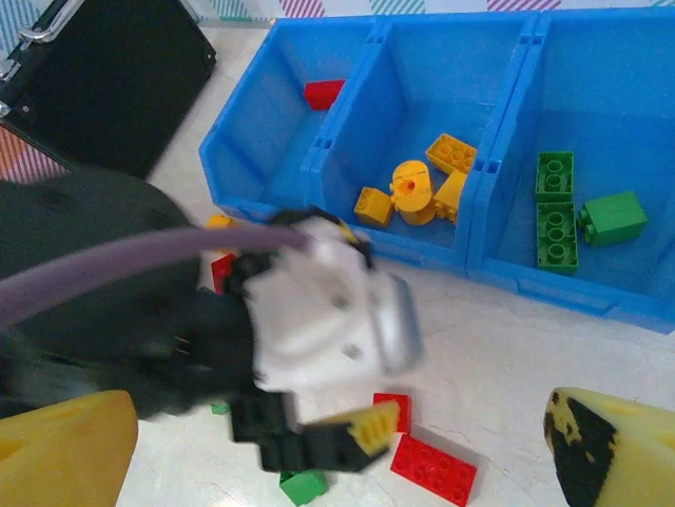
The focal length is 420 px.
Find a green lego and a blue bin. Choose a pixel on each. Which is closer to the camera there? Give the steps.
Green lego: pixel (615, 219), depth ≈ 34.9 cm
Blue bin: pixel (594, 94), depth ≈ 40.9 cm
Compare the depths: 34.9 < 40.9
Closer: green lego
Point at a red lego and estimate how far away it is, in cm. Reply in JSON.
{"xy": [420, 464], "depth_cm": 33.9}
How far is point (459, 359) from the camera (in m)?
0.380
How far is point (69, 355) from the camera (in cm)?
9.8
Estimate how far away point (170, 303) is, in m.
0.118
